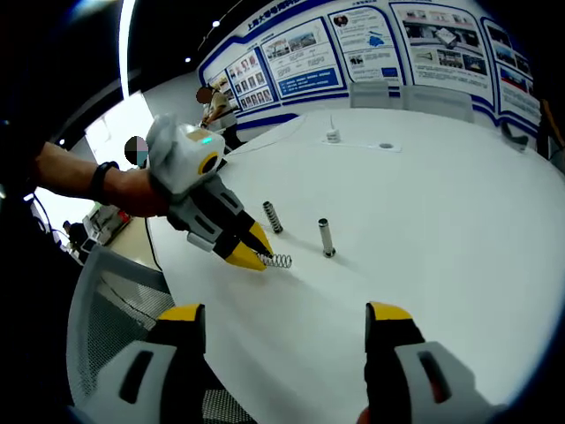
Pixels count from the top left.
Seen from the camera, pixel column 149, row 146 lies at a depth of 12 centimetres.
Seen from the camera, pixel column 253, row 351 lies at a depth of 17 centimetres.
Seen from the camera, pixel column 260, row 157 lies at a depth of 63 centimetres.
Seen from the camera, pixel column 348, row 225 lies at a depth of 27 centimetres.
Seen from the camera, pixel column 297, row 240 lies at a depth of 28 centimetres.
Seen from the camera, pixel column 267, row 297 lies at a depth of 22 centimetres.
